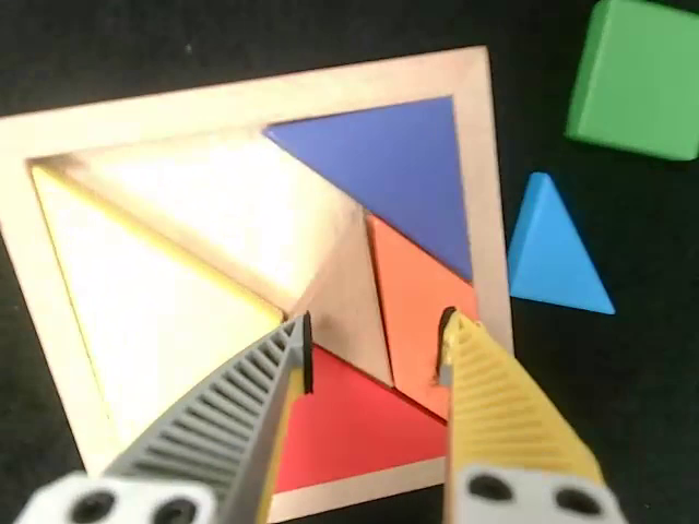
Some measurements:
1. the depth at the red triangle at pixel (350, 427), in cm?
The red triangle at pixel (350, 427) sits about 14.4 centimetres away.
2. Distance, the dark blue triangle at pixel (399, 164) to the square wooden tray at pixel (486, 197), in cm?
About 2.6 centimetres apart.
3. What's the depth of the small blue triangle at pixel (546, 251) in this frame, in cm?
About 14.0 centimetres from the camera.
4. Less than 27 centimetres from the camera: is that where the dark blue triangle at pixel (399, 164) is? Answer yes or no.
Yes.
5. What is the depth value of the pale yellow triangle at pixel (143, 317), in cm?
Close to 13.1 centimetres.
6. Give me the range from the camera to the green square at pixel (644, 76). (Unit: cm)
Looks like 12.7 centimetres.
